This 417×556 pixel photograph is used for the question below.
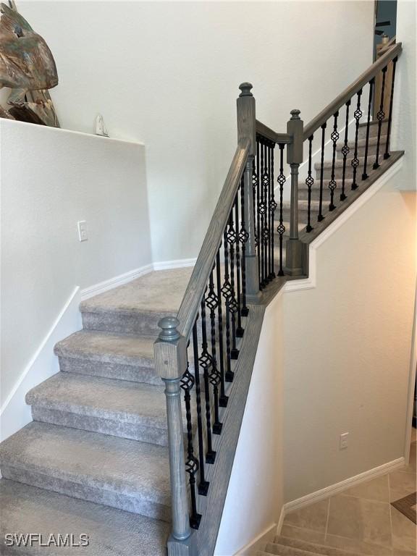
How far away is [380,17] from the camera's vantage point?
4.42 meters

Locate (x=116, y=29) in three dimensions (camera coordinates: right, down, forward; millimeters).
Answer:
(-737, -1985, 3082)

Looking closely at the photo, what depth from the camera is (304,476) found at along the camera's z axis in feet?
10.3

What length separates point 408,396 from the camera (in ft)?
11.6

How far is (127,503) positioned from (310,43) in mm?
4039

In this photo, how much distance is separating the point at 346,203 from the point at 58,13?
2.56 metres

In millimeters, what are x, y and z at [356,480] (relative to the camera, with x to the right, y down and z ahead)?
(1332, 1820, 3473)

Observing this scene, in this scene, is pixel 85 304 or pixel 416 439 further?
pixel 416 439

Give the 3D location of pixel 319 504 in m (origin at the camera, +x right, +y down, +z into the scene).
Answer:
(0.94, 1.92, 3.27)

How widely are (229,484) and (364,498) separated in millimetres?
2280

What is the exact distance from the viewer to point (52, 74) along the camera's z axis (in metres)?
2.42

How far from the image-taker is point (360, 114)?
105 inches

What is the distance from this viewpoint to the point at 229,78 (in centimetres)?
342

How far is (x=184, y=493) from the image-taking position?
1339 mm

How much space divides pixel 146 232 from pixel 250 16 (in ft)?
6.87

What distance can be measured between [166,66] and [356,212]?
1979 millimetres

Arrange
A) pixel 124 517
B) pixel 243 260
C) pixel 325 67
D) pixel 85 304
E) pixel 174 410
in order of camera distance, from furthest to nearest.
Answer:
pixel 325 67
pixel 85 304
pixel 243 260
pixel 124 517
pixel 174 410

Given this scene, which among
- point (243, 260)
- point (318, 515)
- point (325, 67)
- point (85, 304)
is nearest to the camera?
point (243, 260)

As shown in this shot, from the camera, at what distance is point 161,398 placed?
6.59 ft

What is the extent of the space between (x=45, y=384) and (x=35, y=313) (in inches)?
16.3

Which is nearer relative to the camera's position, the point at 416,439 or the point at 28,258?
the point at 28,258

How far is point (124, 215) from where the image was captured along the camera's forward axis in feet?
10.1
